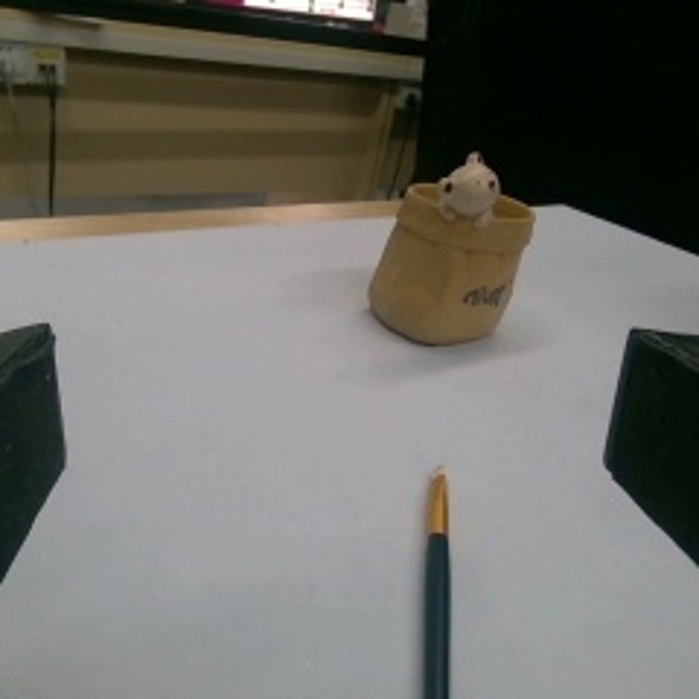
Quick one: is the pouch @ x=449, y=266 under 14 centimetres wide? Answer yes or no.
Yes
